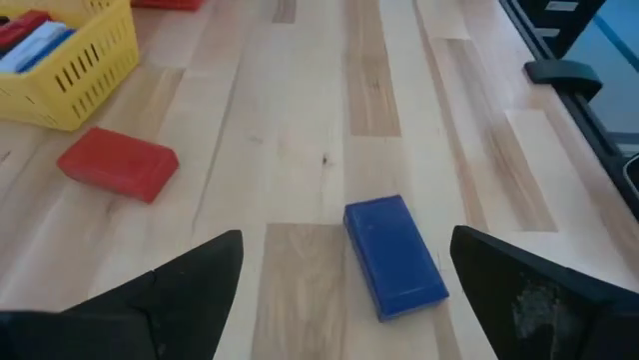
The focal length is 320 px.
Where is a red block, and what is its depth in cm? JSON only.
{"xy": [114, 161], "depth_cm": 19.7}
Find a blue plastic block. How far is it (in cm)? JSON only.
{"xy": [404, 281], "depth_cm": 15.9}
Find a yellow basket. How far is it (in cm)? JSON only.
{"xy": [52, 96], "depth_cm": 19.9}
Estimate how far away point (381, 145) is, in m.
0.234
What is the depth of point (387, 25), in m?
0.331
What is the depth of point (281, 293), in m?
0.170
